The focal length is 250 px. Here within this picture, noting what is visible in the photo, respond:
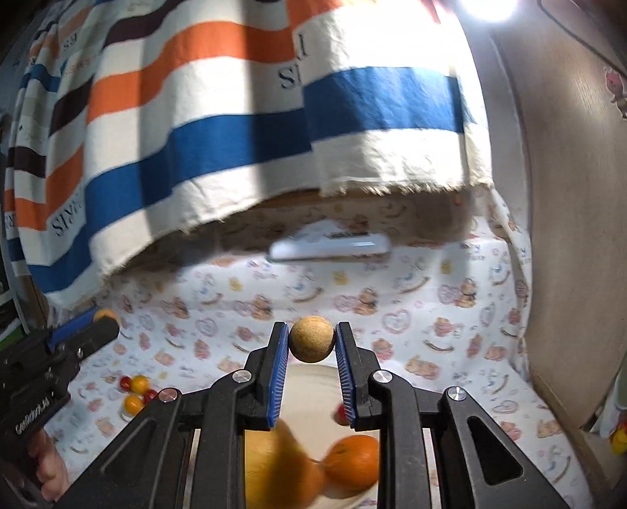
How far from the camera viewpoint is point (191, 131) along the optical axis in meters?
0.207

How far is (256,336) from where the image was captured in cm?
31.8

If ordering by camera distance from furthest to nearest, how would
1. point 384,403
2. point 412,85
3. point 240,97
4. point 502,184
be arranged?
point 502,184
point 240,97
point 412,85
point 384,403

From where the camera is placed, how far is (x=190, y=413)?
0.197 feet

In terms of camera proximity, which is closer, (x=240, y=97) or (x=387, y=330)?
(x=240, y=97)

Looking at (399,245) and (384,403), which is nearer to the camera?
(384,403)

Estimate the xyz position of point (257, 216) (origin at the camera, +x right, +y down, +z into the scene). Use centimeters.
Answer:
(-9.5, -6.4, 41.0)

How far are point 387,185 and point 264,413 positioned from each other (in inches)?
7.44

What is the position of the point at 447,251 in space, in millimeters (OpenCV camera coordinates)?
(162, -5, 267)

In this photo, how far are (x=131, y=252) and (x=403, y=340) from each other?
35.1 centimetres

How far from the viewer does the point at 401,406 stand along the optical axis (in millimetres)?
61

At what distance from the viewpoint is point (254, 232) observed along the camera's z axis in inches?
15.61

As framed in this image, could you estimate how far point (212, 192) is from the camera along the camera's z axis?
0.229 m

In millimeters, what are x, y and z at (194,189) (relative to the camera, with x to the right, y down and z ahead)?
(-119, -66, 221)

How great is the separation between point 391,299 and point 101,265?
1.142 feet

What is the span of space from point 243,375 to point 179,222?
0.212 m

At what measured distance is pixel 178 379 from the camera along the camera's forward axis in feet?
0.921

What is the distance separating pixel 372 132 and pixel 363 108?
2.3 centimetres

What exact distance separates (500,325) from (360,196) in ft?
0.975

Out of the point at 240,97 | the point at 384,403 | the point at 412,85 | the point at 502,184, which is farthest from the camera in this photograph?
the point at 502,184

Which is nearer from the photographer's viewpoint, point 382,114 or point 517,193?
point 382,114

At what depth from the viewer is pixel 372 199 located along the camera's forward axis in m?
0.389

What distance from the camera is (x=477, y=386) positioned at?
23.8cm
